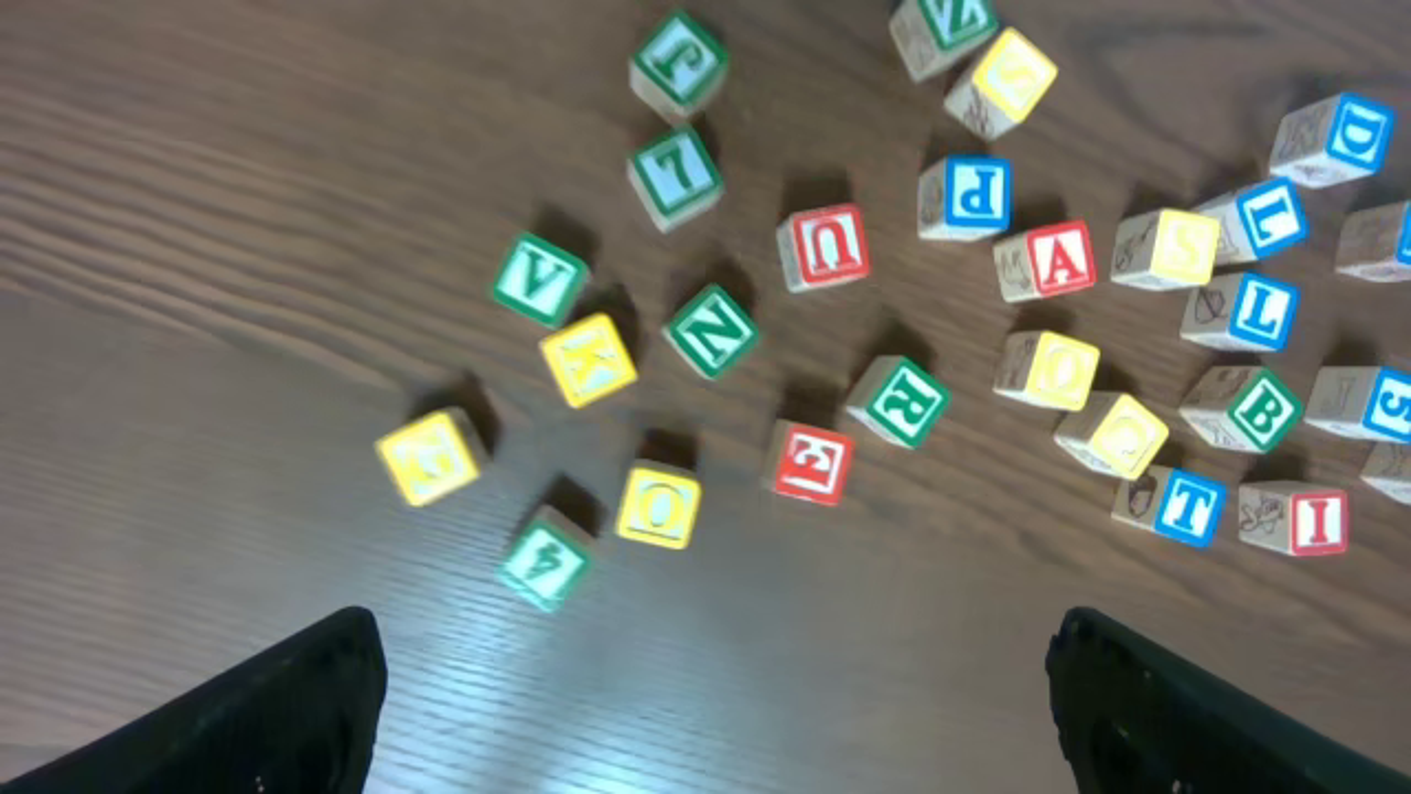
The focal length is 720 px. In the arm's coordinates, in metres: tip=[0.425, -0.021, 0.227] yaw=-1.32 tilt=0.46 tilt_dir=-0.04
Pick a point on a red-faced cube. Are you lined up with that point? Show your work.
Red-faced cube: pixel (810, 453)
Spot straight below the gripper: (639, 469)
Offset right in the image ≈ 0.072 m
Offset up in the image ≈ 0.006 m
Image right, in the arm's axes = (cos(yaw), sin(yaw)) = (cos(-1.32), sin(-1.32)) = (0.248, -0.969)
Image up, in the arm's axes = (-sin(yaw), cos(yaw)) = (0.969, 0.248)
Move = offset right × image right + offset up × image up = 0.072 × (0.248, -0.969) + 0.006 × (0.969, 0.248) = (0.024, -0.068) m
Goal = tip + move = (0.425, -0.021) + (0.024, -0.068) = (0.449, -0.089) m
Distance to move = √(0.024² + (-0.068)²) = 0.072 m
Lined up (within 0.02 m)? 0.072 ≥ 0.02, so no
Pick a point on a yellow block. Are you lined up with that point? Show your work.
Yellow block: pixel (585, 353)
Spot straight below the gripper: (639, 469)
Offset right in the image ≈ -0.023 m
Offset up in the image ≈ 0.047 m
Image right, in the arm's axes = (cos(yaw), sin(yaw)) = (cos(-1.32), sin(-1.32)) = (0.248, -0.969)
Image up, in the arm's axes = (-sin(yaw), cos(yaw)) = (0.969, 0.248)
Move = offset right × image right + offset up × image up = -0.023 × (0.248, -0.969) + 0.047 × (0.969, 0.248) = (0.040, 0.034) m
Goal = tip + move = (0.425, -0.021) + (0.040, 0.034) = (0.465, 0.013) m
Distance to move = √(0.040² + 0.034²) = 0.052 m
Lined up (within 0.02 m)? 0.052 ≥ 0.02, so no
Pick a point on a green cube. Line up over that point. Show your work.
Green cube: pixel (713, 334)
Spot straight below the gripper: (639, 469)
Offset right in the image ≈ 0.030 m
Offset up in the image ≈ 0.056 m
Image right, in the arm's axes = (cos(yaw), sin(yaw)) = (cos(-1.32), sin(-1.32)) = (0.248, -0.969)
Image up, in the arm's axes = (-sin(yaw), cos(yaw)) = (0.969, 0.248)
Move = offset right × image right + offset up × image up = 0.030 × (0.248, -0.969) + 0.056 × (0.969, 0.248) = (0.062, -0.015) m
Goal = tip + move = (0.425, -0.021) + (0.062, -0.015) = (0.487, -0.036) m
Distance to move = √(0.062² + (-0.015)²) = 0.064 m
Lined up to begin with (within 0.02 m)? 0.064 ≥ 0.02, so no
